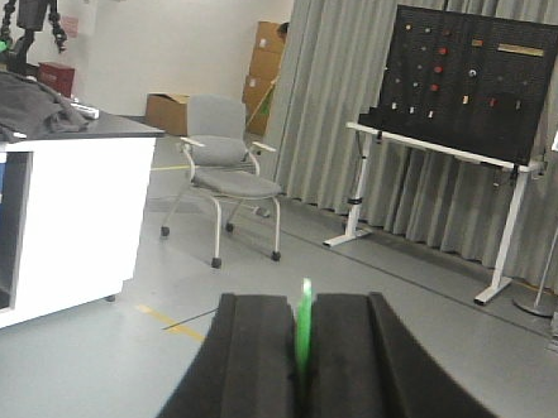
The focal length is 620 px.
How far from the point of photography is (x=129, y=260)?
9.019 ft

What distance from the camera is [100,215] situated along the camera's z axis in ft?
8.232

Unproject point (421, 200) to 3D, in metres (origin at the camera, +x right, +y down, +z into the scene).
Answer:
(1.009, -0.061, 4.385)

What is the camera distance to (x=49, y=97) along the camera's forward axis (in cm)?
224.5

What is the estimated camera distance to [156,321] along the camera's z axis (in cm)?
261.2

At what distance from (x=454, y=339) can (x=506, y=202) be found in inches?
56.19

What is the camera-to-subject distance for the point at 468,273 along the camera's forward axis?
4062 millimetres

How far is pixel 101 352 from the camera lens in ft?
7.589

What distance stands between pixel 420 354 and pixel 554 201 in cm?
421.1

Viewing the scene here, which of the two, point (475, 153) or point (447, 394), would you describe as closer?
point (447, 394)

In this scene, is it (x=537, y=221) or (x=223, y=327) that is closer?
(x=223, y=327)

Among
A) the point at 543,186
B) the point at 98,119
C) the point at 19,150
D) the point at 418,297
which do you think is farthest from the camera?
the point at 543,186

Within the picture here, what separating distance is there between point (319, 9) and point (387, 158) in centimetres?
128.3

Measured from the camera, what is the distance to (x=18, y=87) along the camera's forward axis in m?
2.180

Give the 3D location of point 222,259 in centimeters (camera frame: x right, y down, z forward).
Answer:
(-31.0, 27.7, 345.1)

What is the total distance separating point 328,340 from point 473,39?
3.664 m

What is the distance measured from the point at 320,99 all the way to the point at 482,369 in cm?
263.6

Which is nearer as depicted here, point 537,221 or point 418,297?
point 418,297

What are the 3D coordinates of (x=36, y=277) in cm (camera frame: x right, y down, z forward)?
(-88.5, 24.8, 234.6)

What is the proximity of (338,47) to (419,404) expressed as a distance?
4782mm

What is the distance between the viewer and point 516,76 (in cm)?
335.6

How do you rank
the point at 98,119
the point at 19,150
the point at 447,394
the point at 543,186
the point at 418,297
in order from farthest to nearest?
1. the point at 543,186
2. the point at 418,297
3. the point at 98,119
4. the point at 19,150
5. the point at 447,394

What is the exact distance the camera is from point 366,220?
467.0cm
